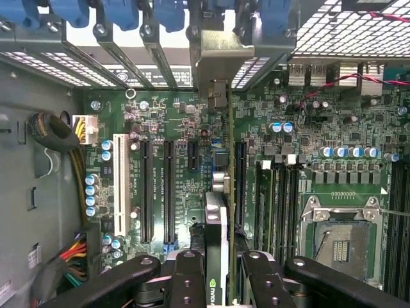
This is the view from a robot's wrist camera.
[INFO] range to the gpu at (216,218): 5 in.
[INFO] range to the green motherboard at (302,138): 9 in.
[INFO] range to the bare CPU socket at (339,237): 9 in.
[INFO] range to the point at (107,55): 5 in.
